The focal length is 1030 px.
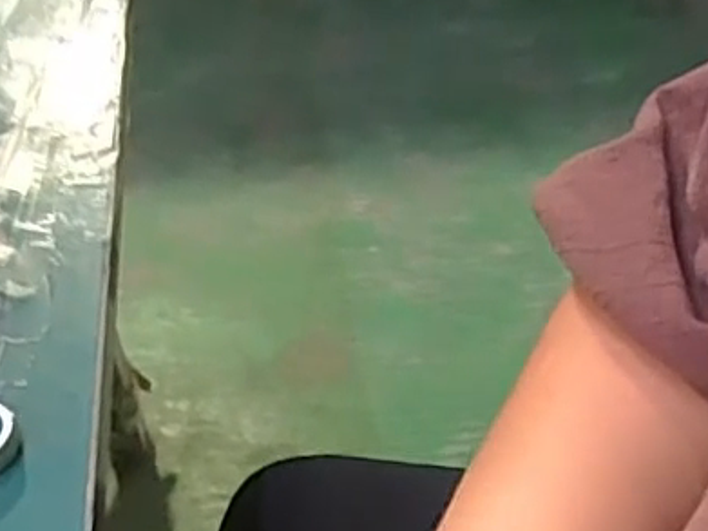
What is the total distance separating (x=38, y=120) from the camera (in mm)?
479

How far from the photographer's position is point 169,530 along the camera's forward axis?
1.14 metres

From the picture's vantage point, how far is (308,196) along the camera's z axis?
152.2 centimetres

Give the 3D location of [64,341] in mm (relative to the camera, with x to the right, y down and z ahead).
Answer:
(-107, 28, 387)

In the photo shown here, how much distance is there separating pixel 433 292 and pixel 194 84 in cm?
62.2

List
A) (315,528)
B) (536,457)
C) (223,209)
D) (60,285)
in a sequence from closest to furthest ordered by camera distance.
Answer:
(536,457)
(60,285)
(315,528)
(223,209)

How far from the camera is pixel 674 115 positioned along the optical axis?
1.134ft

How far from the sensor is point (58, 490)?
1.128 ft

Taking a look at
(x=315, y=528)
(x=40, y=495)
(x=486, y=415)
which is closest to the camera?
(x=40, y=495)

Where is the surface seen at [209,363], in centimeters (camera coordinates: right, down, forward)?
(-17.9, 12.1, 129.6)

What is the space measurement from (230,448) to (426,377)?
0.839ft

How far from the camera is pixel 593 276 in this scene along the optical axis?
30.3 cm

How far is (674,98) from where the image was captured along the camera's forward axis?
0.34 metres

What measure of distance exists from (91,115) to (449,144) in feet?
3.94

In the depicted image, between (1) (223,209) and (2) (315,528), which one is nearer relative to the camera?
(2) (315,528)

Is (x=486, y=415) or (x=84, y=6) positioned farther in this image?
(x=486, y=415)

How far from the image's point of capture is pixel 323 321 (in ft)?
4.41

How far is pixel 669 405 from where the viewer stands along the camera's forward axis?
0.960 feet

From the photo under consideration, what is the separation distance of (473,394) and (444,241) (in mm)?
252

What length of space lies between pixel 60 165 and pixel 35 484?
16.1cm

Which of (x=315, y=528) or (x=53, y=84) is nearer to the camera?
(x=53, y=84)

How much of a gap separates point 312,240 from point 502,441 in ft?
3.85

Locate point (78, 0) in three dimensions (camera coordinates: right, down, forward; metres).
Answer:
(-0.144, -0.139, 0.543)
